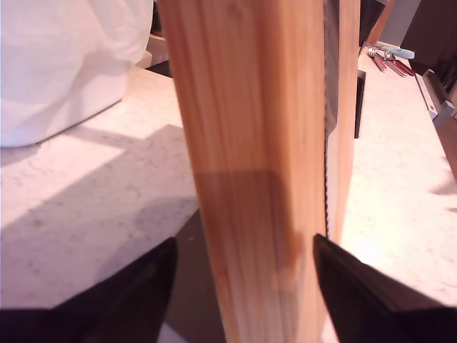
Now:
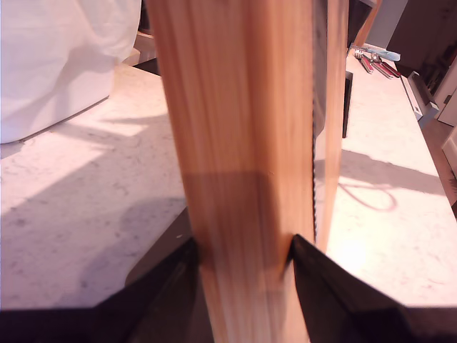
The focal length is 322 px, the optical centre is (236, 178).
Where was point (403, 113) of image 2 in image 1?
[418, 112]
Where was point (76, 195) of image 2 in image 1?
[90, 196]
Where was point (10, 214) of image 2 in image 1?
[27, 215]
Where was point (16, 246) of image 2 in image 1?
[33, 246]
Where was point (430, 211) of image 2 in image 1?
[444, 213]
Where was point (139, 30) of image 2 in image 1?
[151, 33]
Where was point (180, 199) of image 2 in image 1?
[191, 200]
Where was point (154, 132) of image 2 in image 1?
[166, 134]
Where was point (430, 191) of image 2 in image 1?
[445, 192]
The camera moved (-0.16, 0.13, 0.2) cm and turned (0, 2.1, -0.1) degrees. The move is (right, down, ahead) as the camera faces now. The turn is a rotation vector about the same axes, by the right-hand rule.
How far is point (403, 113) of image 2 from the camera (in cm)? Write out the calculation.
Match in image 1: (418, 112)
Lens distortion: small
With the camera's turn undone = (418, 112) rotated by (0, -2.1, 0.1) degrees = (403, 114)
Parallax in y = 114 − 113 = 1 px, too small to triangulate
Estimated depth ≈ 63.3 cm
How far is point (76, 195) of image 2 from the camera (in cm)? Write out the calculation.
Match in image 1: (90, 196)
Lens distortion: small
With the camera's turn undone = (90, 196) rotated by (0, -2.1, 0.1) degrees = (75, 196)
Parallax in x = 75 − 76 = -1 px, too small to triangulate
Estimated depth ≈ 26.7 cm
